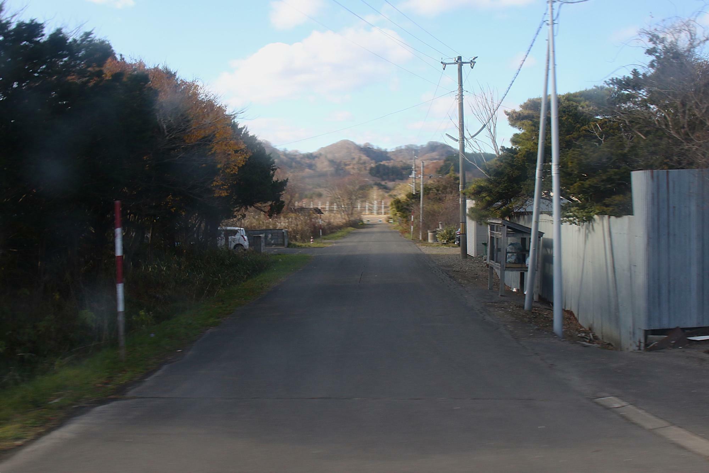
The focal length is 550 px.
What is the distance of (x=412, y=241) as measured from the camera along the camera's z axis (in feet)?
137

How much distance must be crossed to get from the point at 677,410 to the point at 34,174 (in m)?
10.1

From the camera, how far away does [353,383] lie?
6.25 metres

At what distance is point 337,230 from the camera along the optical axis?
54656 millimetres

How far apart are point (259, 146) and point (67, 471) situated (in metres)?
23.5

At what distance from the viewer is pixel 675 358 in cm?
727

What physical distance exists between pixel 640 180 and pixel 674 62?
3273 millimetres

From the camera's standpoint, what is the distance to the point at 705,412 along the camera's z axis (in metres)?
5.19

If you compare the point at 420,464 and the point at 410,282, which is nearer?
the point at 420,464

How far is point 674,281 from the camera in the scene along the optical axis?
314 inches

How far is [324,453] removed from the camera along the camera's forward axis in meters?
4.32

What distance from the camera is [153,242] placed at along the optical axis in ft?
58.6

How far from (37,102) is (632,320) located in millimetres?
10409

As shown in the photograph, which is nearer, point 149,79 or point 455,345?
point 455,345

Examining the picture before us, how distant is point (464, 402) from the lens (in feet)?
18.3

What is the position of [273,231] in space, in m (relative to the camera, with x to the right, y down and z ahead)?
(-5.31, -0.30, 35.97)

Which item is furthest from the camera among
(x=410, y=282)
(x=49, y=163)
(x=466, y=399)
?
(x=410, y=282)

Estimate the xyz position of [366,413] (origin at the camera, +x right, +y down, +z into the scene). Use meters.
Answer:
(0.12, 1.68, 5.22)

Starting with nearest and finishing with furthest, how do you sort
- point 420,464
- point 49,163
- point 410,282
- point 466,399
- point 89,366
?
point 420,464 < point 466,399 < point 89,366 < point 49,163 < point 410,282

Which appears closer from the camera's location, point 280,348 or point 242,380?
point 242,380

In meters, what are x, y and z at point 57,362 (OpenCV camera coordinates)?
(-4.27, 1.80, 7.91)

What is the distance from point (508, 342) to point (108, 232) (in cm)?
1081

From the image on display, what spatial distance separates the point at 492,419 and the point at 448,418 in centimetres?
40
